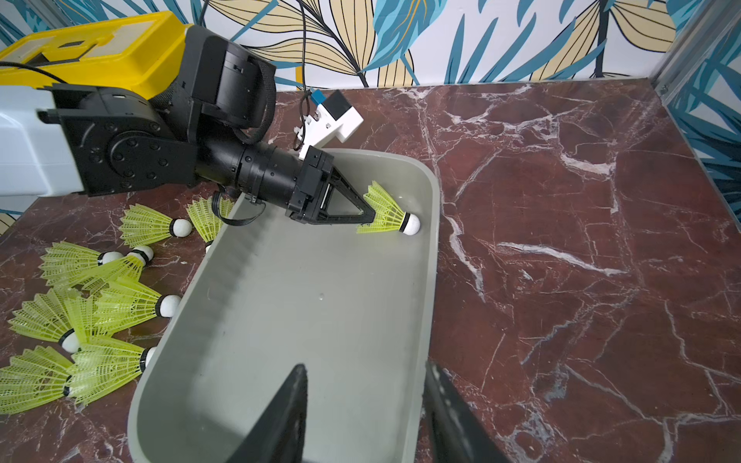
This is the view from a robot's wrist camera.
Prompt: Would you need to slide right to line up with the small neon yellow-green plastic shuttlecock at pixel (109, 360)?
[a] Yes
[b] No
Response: b

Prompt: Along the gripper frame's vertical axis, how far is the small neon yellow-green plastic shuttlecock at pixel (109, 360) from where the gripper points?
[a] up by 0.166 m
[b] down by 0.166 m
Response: b

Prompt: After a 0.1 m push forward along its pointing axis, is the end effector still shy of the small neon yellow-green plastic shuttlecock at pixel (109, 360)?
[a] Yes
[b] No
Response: a

